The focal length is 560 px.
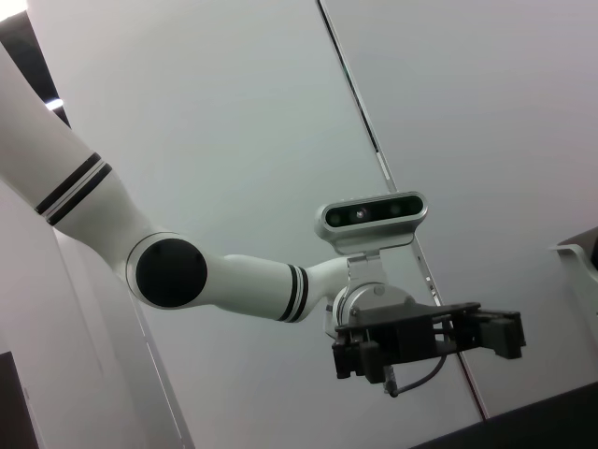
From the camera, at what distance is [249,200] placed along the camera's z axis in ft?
2.375

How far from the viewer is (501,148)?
0.708 m

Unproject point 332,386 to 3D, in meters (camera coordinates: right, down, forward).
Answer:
(0.033, 0.196, 0.692)

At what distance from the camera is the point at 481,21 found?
713 millimetres

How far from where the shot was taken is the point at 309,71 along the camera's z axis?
2.373 feet

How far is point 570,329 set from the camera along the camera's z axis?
686 mm

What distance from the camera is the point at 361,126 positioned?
719mm

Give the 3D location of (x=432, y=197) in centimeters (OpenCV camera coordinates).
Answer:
(15.7, -3.5, 70.0)

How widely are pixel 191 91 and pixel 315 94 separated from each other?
0.530 ft

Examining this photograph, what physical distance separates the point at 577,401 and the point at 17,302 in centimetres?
82.7

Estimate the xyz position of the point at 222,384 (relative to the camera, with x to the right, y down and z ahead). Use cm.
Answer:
(-10.2, 19.6, 70.1)

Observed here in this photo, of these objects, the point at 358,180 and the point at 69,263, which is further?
the point at 69,263

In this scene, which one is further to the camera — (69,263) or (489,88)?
(69,263)

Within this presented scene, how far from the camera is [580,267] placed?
577 millimetres

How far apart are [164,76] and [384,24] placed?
289 millimetres

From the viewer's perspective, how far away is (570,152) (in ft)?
2.337

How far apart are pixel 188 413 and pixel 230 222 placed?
24.3 cm

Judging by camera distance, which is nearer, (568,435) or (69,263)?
(568,435)

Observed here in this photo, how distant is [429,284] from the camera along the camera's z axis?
690 mm

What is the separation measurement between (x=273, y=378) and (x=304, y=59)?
1.318 feet

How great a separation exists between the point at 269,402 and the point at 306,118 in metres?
0.358
